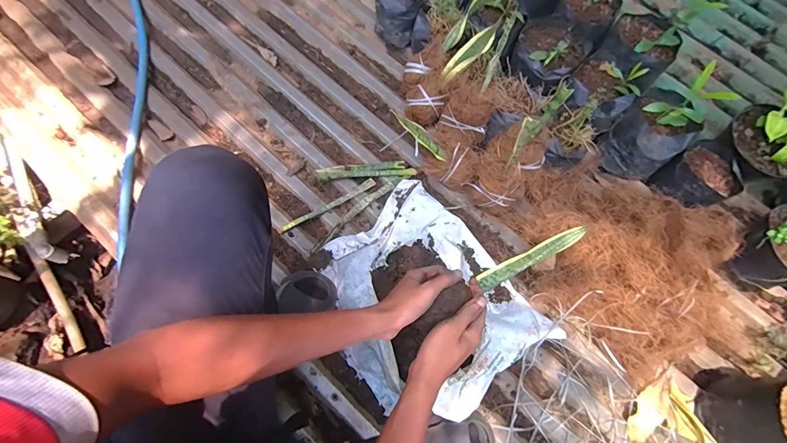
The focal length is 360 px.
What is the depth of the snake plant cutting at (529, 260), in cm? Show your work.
Endpoints: (479, 286), (585, 226)
True span ≈ 17.1 cm
Span in pixels = √((585 - 479)² + (286 - 226)²) = 122 px
Depth = focal length × true span / span in pixels = 360 × 17.1 / 122 = 50.5 cm
